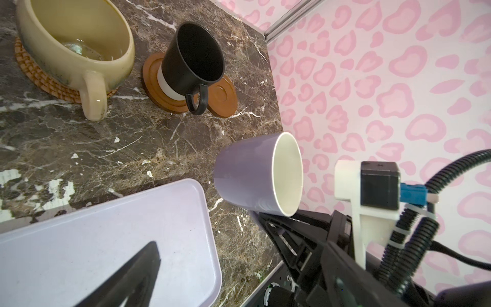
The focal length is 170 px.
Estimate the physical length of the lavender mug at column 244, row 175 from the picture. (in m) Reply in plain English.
From one end to the other, the lavender mug at column 244, row 175 is roughly 0.117 m.

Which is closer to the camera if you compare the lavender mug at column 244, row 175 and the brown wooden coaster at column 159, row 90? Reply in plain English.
For the lavender mug at column 244, row 175 versus the brown wooden coaster at column 159, row 90, closer to the camera is the lavender mug.

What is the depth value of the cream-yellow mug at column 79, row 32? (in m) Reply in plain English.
Looking through the camera, the cream-yellow mug at column 79, row 32 is about 0.231 m away.

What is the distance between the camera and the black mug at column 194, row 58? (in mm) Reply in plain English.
In this image, the depth of the black mug at column 194, row 58 is roughly 326 mm.

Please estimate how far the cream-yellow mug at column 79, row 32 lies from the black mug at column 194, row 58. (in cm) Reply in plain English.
Taking depth into account, the cream-yellow mug at column 79, row 32 and the black mug at column 194, row 58 are 16.2 cm apart.

